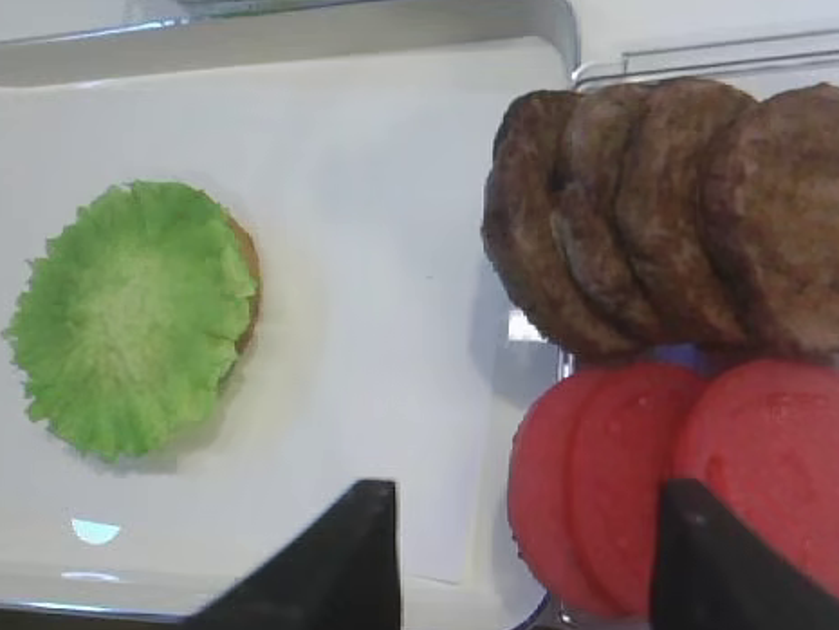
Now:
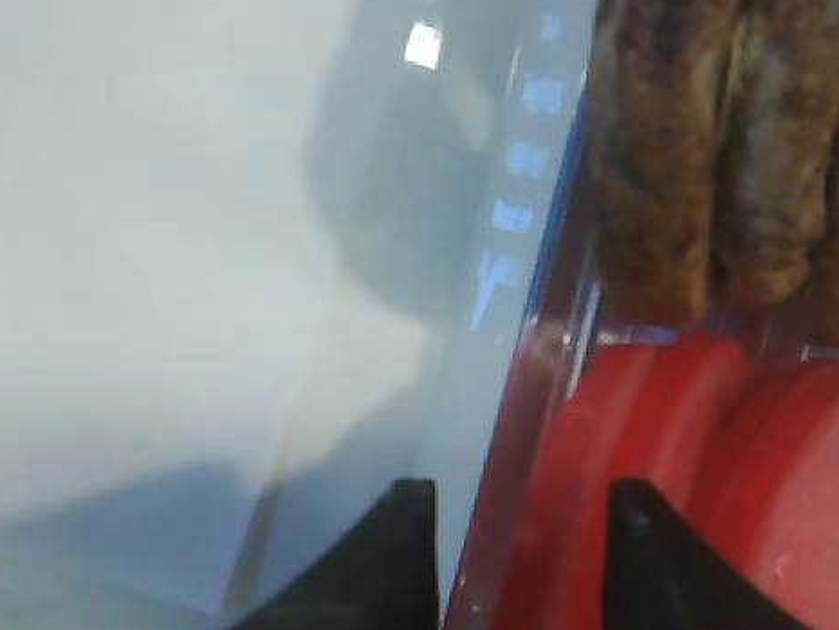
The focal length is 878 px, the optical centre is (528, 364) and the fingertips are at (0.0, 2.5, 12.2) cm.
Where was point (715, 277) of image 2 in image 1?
[607, 323]
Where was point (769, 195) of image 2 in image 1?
[586, 274]
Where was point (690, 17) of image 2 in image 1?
[508, 220]
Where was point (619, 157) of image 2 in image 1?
[505, 278]
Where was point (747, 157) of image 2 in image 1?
[571, 262]
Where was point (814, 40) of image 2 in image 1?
[576, 208]
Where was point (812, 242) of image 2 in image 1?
[626, 289]
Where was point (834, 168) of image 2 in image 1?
[627, 255]
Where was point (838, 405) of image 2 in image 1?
[722, 379]
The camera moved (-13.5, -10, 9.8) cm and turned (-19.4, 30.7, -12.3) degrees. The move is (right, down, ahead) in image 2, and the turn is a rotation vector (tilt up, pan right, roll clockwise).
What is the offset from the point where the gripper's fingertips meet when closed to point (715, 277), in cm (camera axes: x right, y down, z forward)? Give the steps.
Match in image 1: (607, 323)
Lens distortion: small
Without the rotation = (607, 323) rotated by (19.4, -30.7, 12.3) degrees = (139, -55)
Disparity in x = 139 - 715 = -576 px
Pixels from centre = 139 - 528 = -389 px
Depth = (focal length * move right - pixels from centre * move ahead) / disparity = (878 * (-13.5) - (-389) * 9.8) / (-576) = (-11853 - (-3812.2)) / (-576) = -8040.8 / (-576) = 14.0 cm
Right of the camera = (x - centre x) * depth / focal length = (715 - 528) * 14.0 / 878 = 3.0 cm
Down from the camera = (y - centre y) * depth / focal length = (277 - 364) * 14.0 / 878 = -1.4 cm
Offset = (right, down, depth) - fingertips = (3.0, -1.4, 14.0) - (0.0, 2.5, 12.2) = (3.0, -3.9, 1.8) cm
Between the fingers? no
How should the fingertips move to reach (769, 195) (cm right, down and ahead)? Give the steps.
Match in image 1: (586, 274)
Lens distortion: small
Without the rotation = (586, 274) rotated by (19.4, -30.7, 12.3) degrees = (122, -128)
Disparity in x = 122 - 769 = -647 px
Pixels from centre = 122 - 528 = -406 px
Depth = (focal length * move right - pixels from centre * move ahead) / disparity = (878 * (-13.5) - (-406) * 9.8) / (-647) = (-11853 - (-3978.8)) / (-647) = -7874.2 / (-647) = 12.2 cm
Right of the camera = (x - centre x) * depth / focal length = (769 - 528) * 12.2 / 878 = 3.3 cm
Down from the camera = (y - centre y) * depth / focal length = (195 - 364) * 12.2 / 878 = -2.3 cm
Offset = (right, down, depth) - fingertips = (3.3, -2.3, 12.2) - (0.0, 2.5, 12.2) = (3.3, -4.8, 0.0) cm
Between the fingers? no
